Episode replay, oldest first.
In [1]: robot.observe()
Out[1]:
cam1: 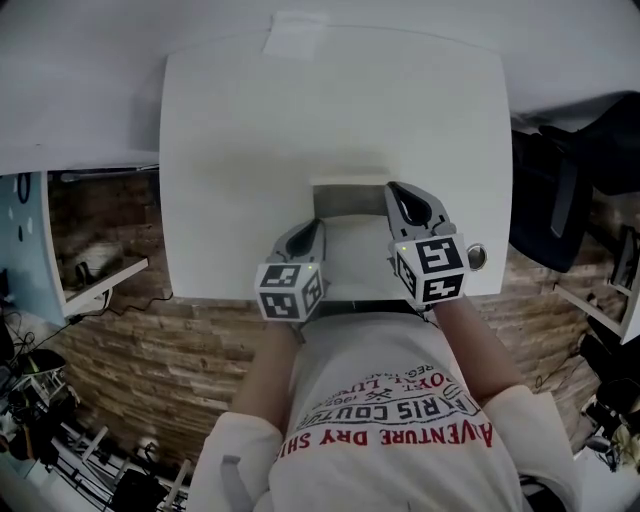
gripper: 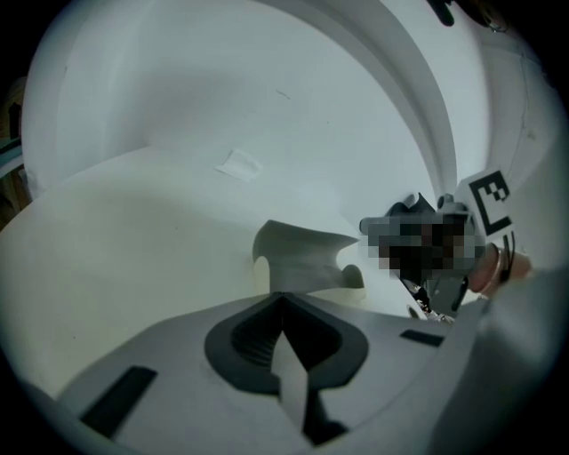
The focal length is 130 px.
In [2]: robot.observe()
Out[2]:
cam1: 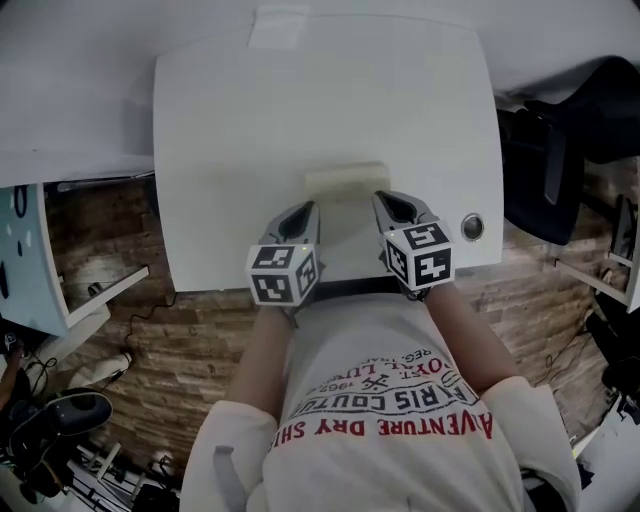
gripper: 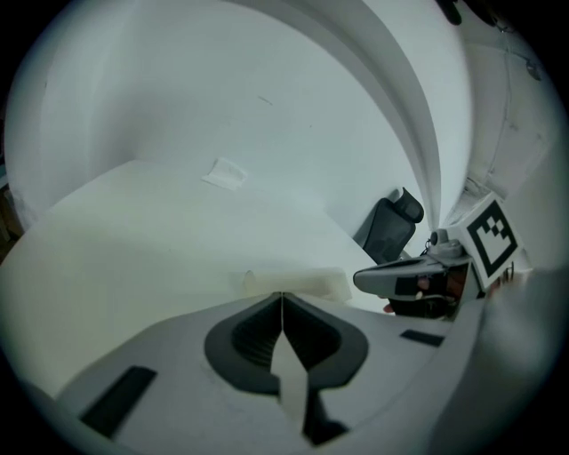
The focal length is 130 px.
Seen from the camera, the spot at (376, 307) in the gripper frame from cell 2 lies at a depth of 219 millimeters.
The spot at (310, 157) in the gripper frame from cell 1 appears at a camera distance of 448 millimeters.
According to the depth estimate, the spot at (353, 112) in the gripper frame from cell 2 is 404 millimeters from the camera.
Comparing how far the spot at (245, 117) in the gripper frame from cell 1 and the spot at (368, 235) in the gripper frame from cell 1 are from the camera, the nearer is the spot at (368, 235) in the gripper frame from cell 1.
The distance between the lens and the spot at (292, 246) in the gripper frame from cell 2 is 279 millimeters.
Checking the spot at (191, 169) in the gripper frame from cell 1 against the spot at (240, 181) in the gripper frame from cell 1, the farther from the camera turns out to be the spot at (240, 181) in the gripper frame from cell 1.
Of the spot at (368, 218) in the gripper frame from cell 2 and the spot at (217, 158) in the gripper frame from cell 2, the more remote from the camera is the spot at (368, 218) in the gripper frame from cell 2.
